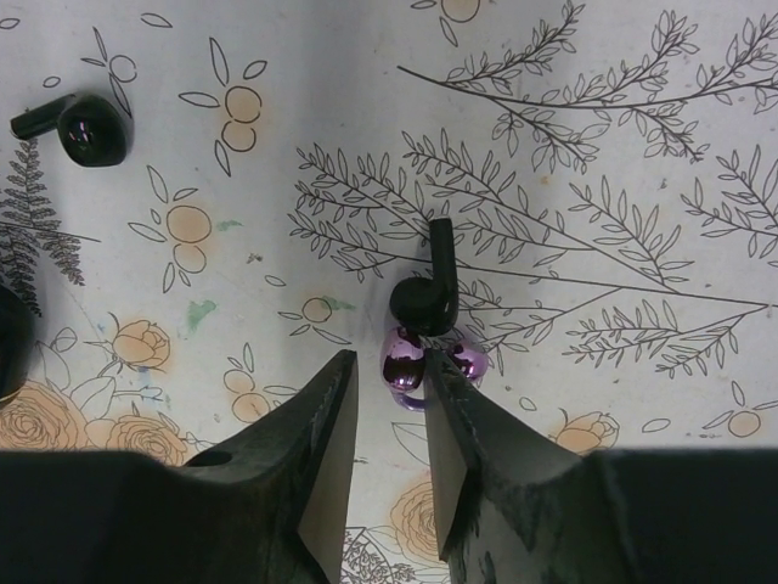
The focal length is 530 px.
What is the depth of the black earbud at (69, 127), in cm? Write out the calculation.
Real size ≈ 1.5 cm
Edges: (69, 95), (69, 156)
Size in pixels = 156 - 95 = 61 px
Depth = focal length · real size / size in pixels = 530 · 1.5 / 61 = 13.0 cm
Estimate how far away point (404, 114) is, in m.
0.13
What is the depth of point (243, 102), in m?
0.13
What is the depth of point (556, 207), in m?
0.14
